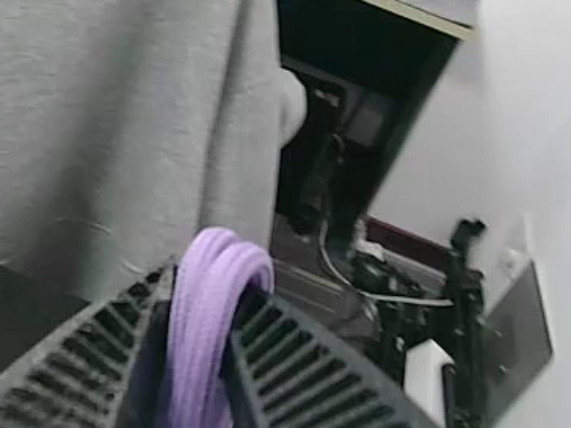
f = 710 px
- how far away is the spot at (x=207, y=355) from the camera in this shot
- 4.6 inches
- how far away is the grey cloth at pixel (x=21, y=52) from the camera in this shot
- 25.0 inches
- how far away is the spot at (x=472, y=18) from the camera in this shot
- 64.7 inches
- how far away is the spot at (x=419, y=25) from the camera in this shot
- 72.1 inches
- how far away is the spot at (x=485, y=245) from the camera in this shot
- 75.6 inches
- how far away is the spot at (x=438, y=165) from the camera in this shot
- 78.0 inches
